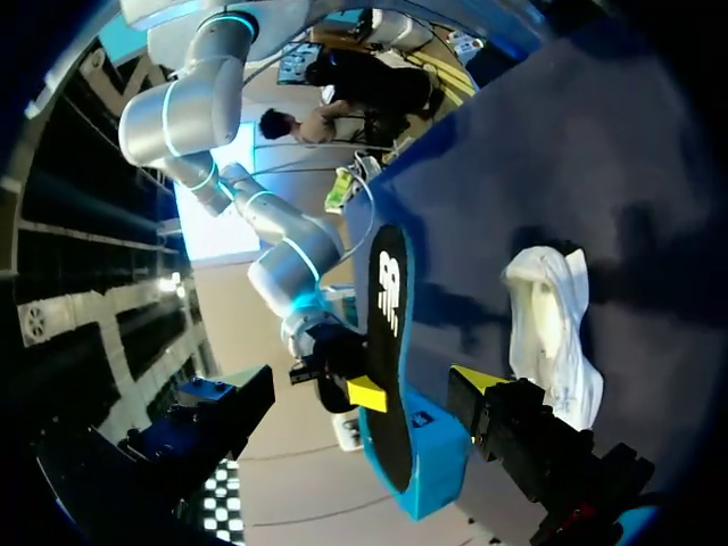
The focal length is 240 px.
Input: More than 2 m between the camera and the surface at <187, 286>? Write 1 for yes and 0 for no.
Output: 1
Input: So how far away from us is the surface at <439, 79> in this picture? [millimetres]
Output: 1181 mm
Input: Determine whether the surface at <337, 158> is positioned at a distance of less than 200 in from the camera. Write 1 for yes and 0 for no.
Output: 1
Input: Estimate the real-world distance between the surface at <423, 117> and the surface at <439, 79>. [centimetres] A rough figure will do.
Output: 35 cm
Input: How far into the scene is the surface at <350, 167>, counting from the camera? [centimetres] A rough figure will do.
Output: 169 cm
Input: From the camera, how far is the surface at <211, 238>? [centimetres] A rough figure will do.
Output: 162 cm
